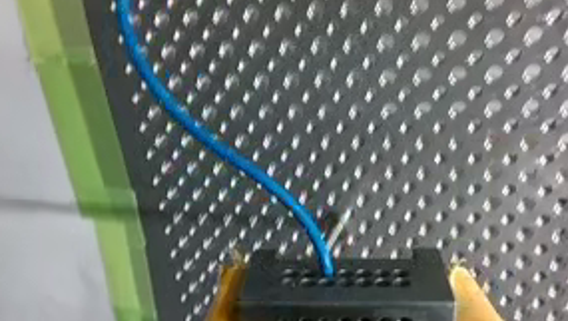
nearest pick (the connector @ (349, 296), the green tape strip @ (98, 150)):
connector
